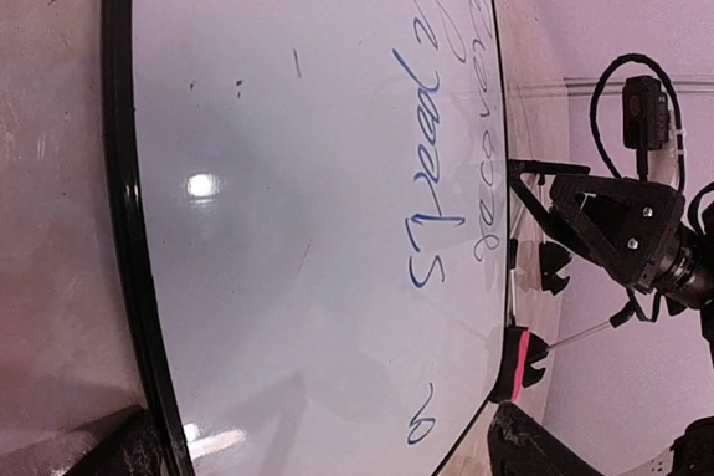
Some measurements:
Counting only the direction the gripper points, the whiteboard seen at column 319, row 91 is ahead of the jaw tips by 9 centimeters.
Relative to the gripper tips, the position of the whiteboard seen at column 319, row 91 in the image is higher.
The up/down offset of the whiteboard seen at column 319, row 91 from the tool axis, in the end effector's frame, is 6 centimeters up.
